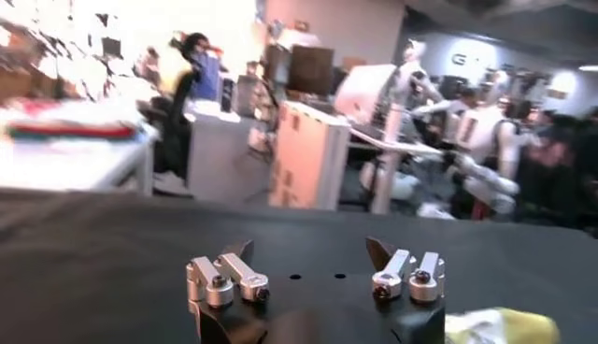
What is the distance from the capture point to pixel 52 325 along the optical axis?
0.293 meters

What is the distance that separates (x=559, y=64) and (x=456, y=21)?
2264 millimetres

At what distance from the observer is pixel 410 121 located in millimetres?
2818

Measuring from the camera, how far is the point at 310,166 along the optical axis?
4.521 ft

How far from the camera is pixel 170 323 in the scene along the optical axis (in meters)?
0.319

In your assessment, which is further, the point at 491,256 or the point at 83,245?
the point at 491,256

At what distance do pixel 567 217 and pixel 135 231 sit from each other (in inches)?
137.33

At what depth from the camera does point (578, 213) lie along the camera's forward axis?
8.850 feet

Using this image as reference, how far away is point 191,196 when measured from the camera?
2.245 metres

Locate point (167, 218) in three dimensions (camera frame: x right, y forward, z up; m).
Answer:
(-0.220, 0.513, -0.076)

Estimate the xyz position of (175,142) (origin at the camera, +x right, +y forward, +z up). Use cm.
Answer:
(-72.6, 179.3, 17.8)

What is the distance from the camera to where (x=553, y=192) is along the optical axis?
2.697m

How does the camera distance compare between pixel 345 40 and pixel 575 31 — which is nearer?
pixel 575 31

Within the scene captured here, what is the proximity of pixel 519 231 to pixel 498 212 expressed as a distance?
1657 mm

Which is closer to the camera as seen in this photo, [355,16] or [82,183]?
[82,183]

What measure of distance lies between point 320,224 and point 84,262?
374 mm

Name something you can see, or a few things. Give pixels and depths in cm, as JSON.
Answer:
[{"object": "T-shirt", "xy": [505, 326], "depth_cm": 33.3}]

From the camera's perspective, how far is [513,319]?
33.9 centimetres
